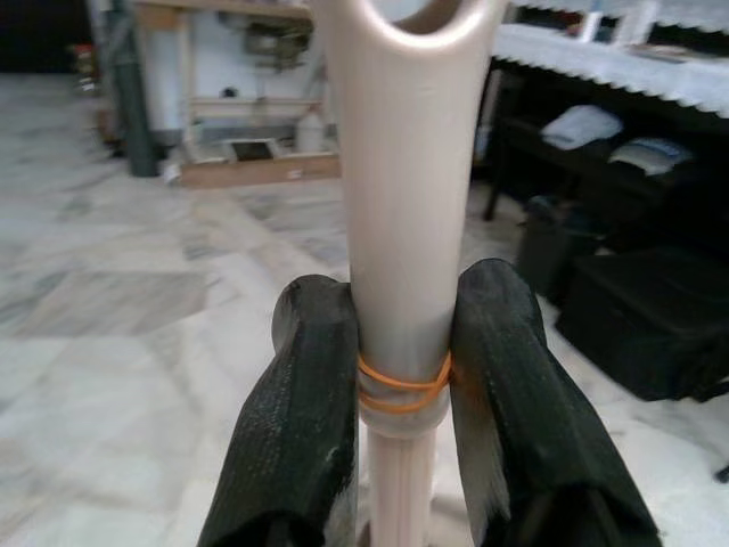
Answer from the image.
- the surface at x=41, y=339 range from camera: 110 cm.
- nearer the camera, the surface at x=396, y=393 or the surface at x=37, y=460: The surface at x=396, y=393.
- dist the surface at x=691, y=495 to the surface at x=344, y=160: 119 cm.
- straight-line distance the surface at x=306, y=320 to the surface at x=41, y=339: 128 cm.
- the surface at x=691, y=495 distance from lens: 94 cm.
